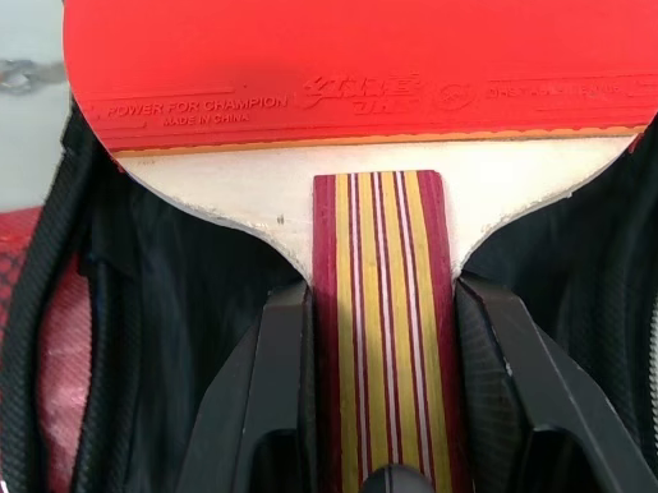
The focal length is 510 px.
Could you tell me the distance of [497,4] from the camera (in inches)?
4.12

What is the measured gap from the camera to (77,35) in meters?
0.11

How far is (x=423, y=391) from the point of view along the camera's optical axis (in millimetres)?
77

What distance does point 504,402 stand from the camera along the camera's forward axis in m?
0.06

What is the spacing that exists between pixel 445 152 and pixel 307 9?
0.04 metres

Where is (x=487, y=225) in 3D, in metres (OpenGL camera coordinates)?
(0.031, 0.004, -0.097)

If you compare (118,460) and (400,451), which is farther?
(118,460)

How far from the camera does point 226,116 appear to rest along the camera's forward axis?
106 mm

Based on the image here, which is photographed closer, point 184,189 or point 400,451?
point 400,451

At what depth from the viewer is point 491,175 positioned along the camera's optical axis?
0.333 ft

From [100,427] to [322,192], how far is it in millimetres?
76

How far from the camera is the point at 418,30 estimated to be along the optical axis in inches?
4.10

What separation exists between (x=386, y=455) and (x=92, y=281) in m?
0.09

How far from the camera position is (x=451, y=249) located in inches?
3.64

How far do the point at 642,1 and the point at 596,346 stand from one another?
0.08 metres

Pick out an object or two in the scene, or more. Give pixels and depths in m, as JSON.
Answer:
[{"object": "table tennis paddle", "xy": [369, 27], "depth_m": 0.104}]

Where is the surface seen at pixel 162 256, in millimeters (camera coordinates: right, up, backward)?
(-43, -3, -131)
